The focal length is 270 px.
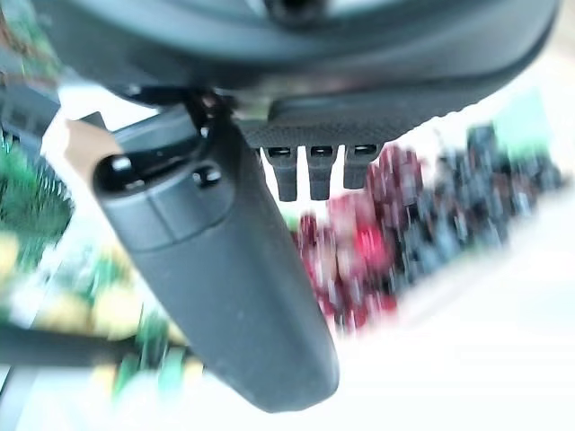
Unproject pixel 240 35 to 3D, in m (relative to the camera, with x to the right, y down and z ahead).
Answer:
(-0.007, -0.028, 0.041)

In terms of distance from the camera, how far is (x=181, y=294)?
0.07 meters

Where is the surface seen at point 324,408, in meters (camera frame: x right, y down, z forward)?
(0.034, 0.164, 0.241)

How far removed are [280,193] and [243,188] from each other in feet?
0.34

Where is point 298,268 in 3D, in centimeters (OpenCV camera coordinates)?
(0.4, 1.4, 8.3)

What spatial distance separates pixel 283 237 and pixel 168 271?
0.03m

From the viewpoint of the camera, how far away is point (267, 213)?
2.73 inches

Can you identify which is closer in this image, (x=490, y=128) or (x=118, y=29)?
(x=118, y=29)

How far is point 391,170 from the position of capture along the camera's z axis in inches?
9.90

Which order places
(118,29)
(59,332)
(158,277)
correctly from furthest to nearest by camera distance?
(59,332) → (158,277) → (118,29)

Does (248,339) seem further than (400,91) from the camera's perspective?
Yes

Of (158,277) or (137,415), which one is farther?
(137,415)

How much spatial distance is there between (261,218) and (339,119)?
31 millimetres

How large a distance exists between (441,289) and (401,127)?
20.7 cm

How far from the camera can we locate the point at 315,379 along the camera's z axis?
9.3 cm

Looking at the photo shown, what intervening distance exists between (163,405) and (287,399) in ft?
0.59

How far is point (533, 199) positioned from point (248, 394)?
248 millimetres

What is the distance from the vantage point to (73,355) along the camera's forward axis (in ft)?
0.61

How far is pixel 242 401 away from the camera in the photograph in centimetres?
23.5

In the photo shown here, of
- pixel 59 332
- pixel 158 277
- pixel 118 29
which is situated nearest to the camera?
pixel 118 29

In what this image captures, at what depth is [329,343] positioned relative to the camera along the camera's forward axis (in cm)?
9.9

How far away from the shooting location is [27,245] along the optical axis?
0.21 m

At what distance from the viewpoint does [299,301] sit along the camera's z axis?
8.2 centimetres
